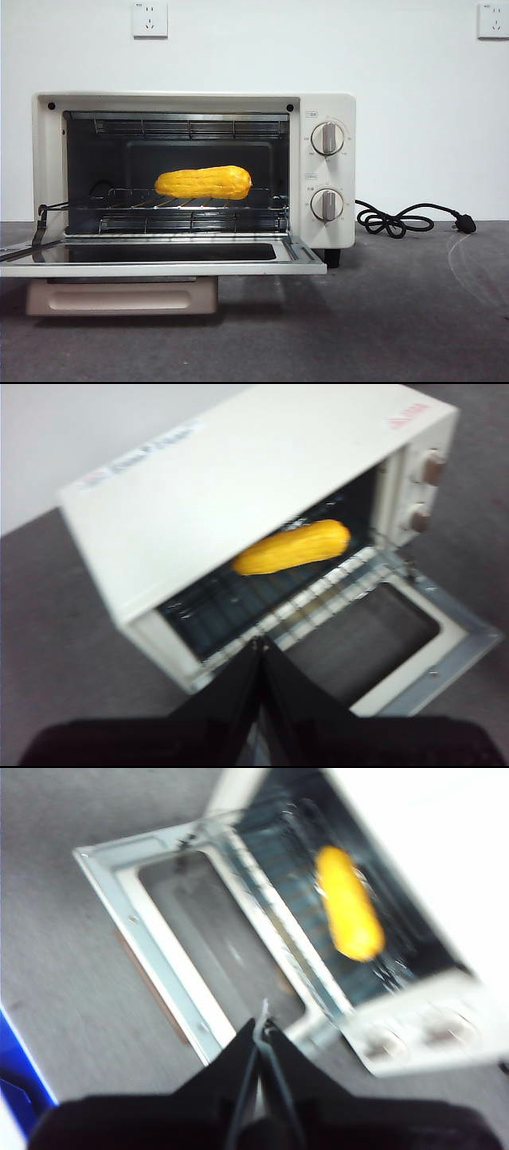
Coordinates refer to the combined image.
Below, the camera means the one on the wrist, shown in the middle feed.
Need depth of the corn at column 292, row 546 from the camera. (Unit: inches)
Close to 15.0 inches.
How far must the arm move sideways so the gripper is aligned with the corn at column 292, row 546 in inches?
Around 1.3 inches to the right.
